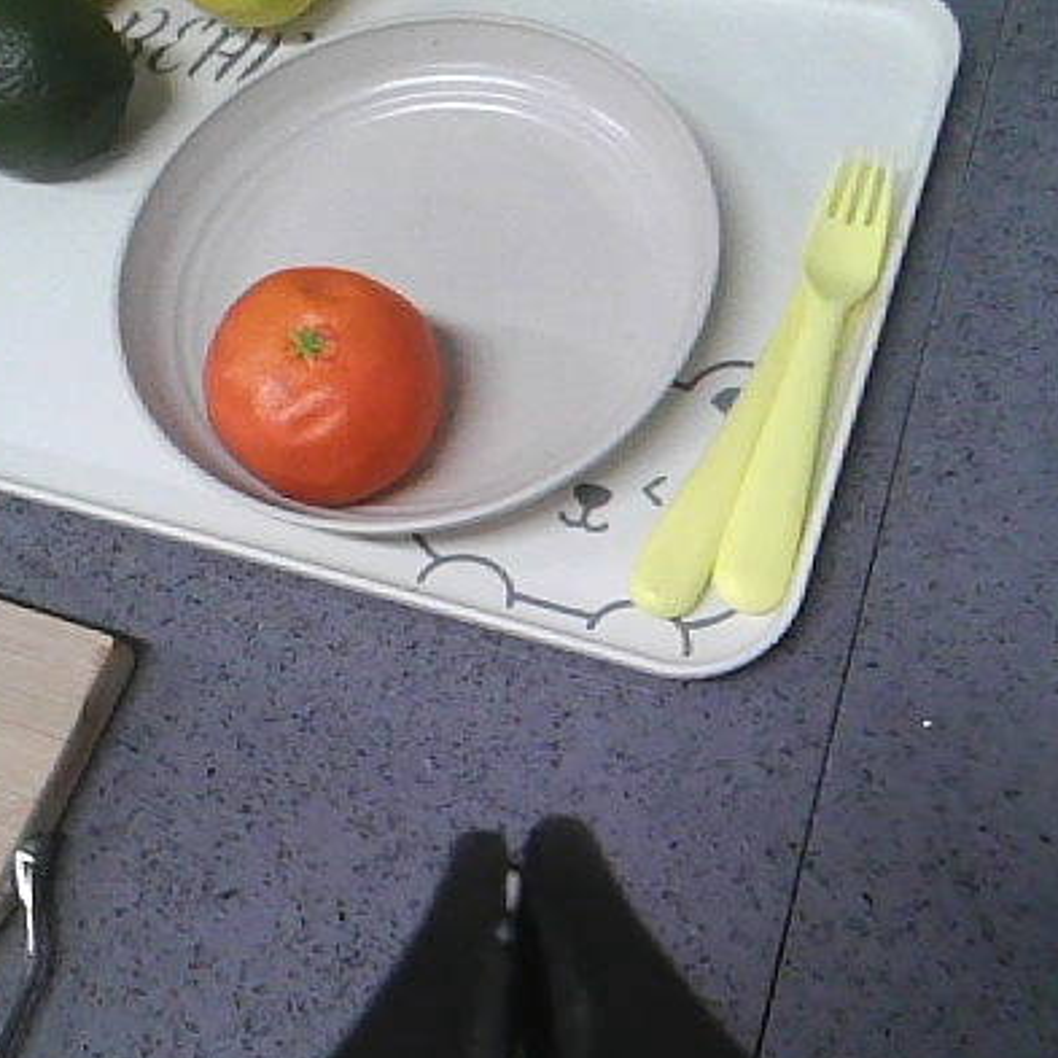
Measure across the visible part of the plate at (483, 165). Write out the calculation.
True size ~ 20.4 cm
Edge pixels: (216, 478), (629, 64)
Size in pixels = sqrt((629 - 216)**2 + (478 - 64)**2) = 585 px
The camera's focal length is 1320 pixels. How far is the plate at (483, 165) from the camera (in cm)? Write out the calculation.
Depth = focal length * true size / size in pixels = 1320 * 20.4 / 585 = 46.0 cm
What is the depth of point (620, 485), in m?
0.415
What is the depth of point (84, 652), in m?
0.400
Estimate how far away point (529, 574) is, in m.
0.407
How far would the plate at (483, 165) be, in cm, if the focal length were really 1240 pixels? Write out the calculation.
Depth = focal length * true size / size in pixels = 1240 * 20.4 / 585 = 43.2 cm
